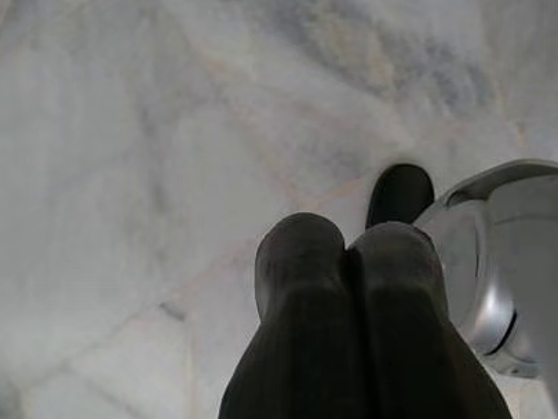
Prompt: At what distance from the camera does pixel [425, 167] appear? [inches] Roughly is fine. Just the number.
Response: 24

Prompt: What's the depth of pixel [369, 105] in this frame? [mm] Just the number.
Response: 600

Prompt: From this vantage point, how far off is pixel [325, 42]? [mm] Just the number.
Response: 598

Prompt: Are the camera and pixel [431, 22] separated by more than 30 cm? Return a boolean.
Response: true

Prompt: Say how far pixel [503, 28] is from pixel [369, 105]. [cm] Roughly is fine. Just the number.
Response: 16

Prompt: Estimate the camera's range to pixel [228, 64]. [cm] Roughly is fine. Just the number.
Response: 61

